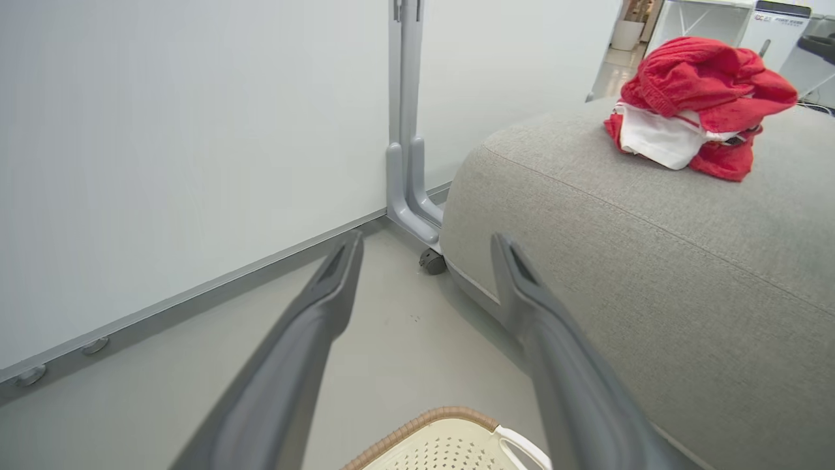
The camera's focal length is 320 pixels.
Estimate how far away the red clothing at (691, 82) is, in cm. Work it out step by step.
Actual size ≈ 14.4 cm
Edge pixels: (655, 50), (752, 136)
Size in the image = √((752 − 655)² + (136 − 50)²) = 130 px
Depth = focal length × actual size / size in the image = 320 × 14.4 / 130 = 35.4 cm
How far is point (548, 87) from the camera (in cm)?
101.6
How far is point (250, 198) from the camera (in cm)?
53.2
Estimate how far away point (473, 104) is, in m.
0.810
